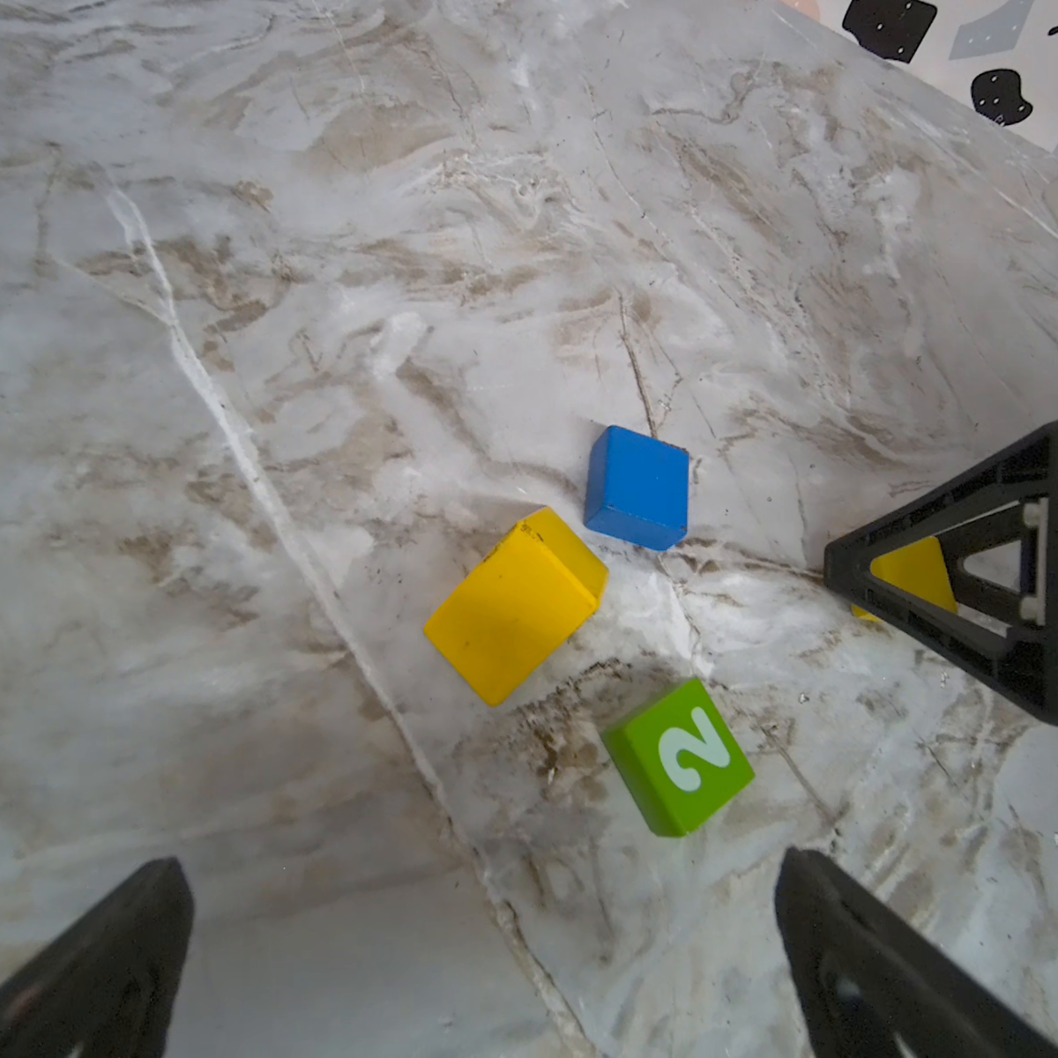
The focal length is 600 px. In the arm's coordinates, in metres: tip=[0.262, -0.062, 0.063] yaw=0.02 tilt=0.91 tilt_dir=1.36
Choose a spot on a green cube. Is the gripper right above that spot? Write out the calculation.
Green cube: at (683, 765)
Going straight down, the gripper lands at: (414, 879)
Error right in the image ≈ 0.070 m
Error up in the image ≈ 0.025 m
Image right, in the arm's axes = (cos(yaw), sin(yaw)) = (cos(0.02), sin(0.02)) = (1.000, 0.020)
Image up, in the arm's axes = (-sin(yaw), cos(yaw)) = (-0.020, 1.000)
Move = error right * image right + error up * image up = 0.070 * (1.000, 0.020) + 0.025 * (-0.020, 1.000) = (0.070, 0.026) m
Goal = tip + move = (0.262, -0.062) + (0.070, 0.026) = (0.332, -0.036) m
Distance to move = sqrt(0.070^2 + 0.026^2) = 0.075 m
Lined up (within 0.02 m)? 0.075 >= 0.02, so no
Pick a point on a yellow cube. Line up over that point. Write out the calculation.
Yellow cube: at (530, 592)
Going straight down, the gripper lands at: (414, 879)
Error right in the image ≈ 0.024 m
Error up in the image ≈ 0.064 m
Image right, in the arm's axes = (cos(yaw), sin(yaw)) = (cos(0.02), sin(0.02)) = (1.000, 0.020)
Image up, in the arm's axes = (-sin(yaw), cos(yaw)) = (-0.020, 1.000)
Move = error right * image right + error up * image up = 0.024 * (1.000, 0.020) + 0.064 * (-0.020, 1.000) = (0.023, 0.064) m
Goal = tip + move = (0.262, -0.062) + (0.023, 0.064) = (0.285, 0.002) m
Distance to move = sqrt(0.023^2 + 0.064^2) = 0.068 m
Lined up to begin with (within 0.02 m)? 0.068 >= 0.02, so no
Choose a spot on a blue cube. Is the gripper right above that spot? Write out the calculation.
Blue cube: at (642, 472)
Going straight down, the gripper lands at: (414, 879)
Error right in the image ≈ 0.066 m
Error up in the image ≈ 0.109 m
Image right, in the arm's axes = (cos(yaw), sin(yaw)) = (cos(0.02), sin(0.02)) = (1.000, 0.020)
Image up, in the arm's axes = (-sin(yaw), cos(yaw)) = (-0.020, 1.000)
Move = error right * image right + error up * image up = 0.066 * (1.000, 0.020) + 0.109 * (-0.020, 1.000) = (0.064, 0.110) m
Goal = tip + move = (0.262, -0.062) + (0.064, 0.110) = (0.326, 0.048) m
Distance to move = sqrt(0.064^2 + 0.110^2) = 0.127 m
Lined up (within 0.02 m)? 0.127 >= 0.02, so no
